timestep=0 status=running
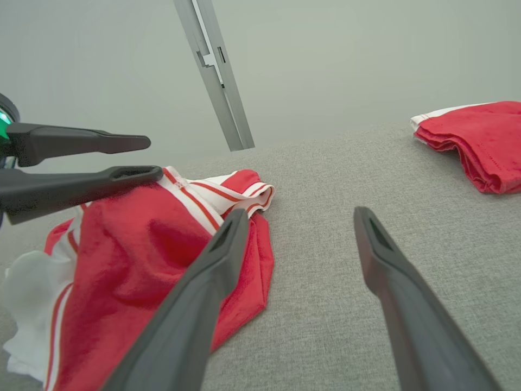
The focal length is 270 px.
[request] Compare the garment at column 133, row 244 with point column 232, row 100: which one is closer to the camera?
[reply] The garment at column 133, row 244.
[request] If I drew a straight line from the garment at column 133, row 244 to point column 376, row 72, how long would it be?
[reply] 68.2 centimetres.
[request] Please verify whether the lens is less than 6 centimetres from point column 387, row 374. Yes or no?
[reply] No.
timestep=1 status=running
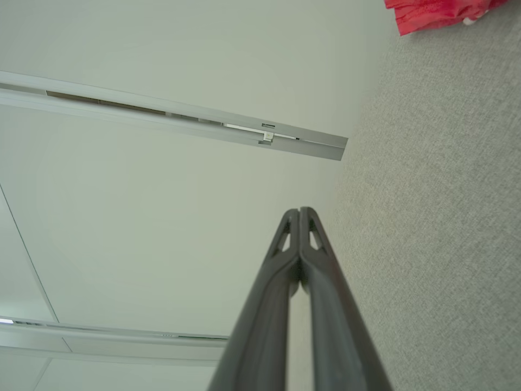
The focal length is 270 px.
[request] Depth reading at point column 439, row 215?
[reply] 18.4 centimetres.
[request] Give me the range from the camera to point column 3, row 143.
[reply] 81.0 centimetres.
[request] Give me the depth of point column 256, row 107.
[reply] 70.9 centimetres.
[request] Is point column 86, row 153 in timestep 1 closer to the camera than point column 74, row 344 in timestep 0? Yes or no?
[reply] No.
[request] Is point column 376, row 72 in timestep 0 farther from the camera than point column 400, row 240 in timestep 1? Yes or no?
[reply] Yes.
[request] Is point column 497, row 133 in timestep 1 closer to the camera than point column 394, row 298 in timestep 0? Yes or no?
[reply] No.
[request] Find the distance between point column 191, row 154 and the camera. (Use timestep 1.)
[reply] 80.0 centimetres.
